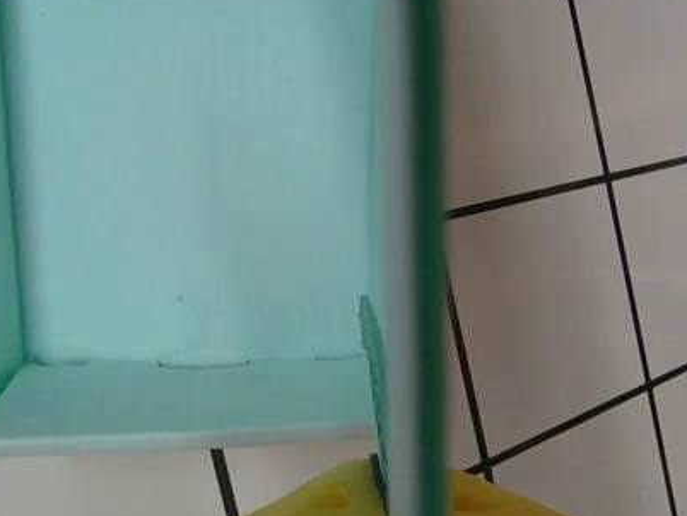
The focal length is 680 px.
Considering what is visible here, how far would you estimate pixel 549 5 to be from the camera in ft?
0.96

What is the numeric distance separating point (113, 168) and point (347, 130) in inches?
2.54

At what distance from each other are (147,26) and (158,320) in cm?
7.9

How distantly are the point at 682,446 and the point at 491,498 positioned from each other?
28.7 centimetres

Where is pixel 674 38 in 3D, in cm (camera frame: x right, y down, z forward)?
(16.8, -11.2, 33.1)

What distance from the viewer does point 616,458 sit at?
296 mm

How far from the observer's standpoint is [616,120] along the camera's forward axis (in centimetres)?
30.8

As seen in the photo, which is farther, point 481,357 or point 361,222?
point 481,357

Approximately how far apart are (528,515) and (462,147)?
210 millimetres

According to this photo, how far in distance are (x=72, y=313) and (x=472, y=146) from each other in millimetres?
163

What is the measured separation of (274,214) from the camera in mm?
193

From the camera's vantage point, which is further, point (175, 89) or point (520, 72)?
point (520, 72)

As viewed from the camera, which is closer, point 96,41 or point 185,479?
point 96,41

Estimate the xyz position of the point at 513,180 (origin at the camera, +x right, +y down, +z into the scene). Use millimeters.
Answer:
(71, -33, 279)

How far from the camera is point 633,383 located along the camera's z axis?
0.30 meters

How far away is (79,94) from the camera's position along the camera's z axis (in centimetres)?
18.2

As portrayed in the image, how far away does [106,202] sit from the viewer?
185 millimetres

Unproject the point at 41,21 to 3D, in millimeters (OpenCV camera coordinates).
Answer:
(-77, -61, 179)

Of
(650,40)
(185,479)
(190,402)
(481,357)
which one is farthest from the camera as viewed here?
(650,40)

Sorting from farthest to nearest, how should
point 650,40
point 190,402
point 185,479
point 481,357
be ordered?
1. point 650,40
2. point 481,357
3. point 185,479
4. point 190,402

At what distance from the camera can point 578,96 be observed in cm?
29.9

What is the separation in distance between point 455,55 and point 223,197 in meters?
0.13

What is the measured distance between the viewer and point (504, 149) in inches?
10.94
